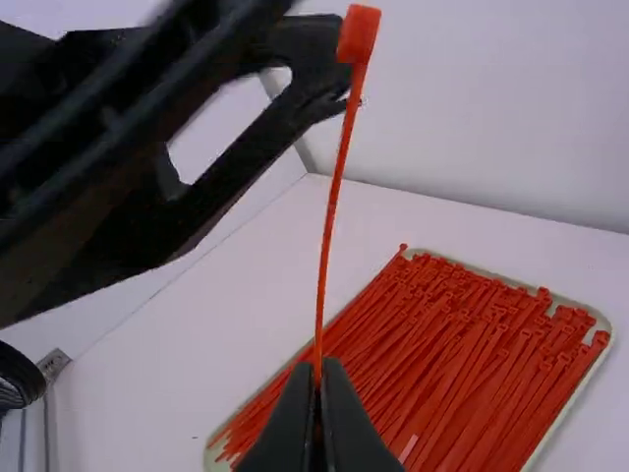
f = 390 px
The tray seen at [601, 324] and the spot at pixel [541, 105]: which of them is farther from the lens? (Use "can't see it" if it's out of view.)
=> The spot at pixel [541, 105]
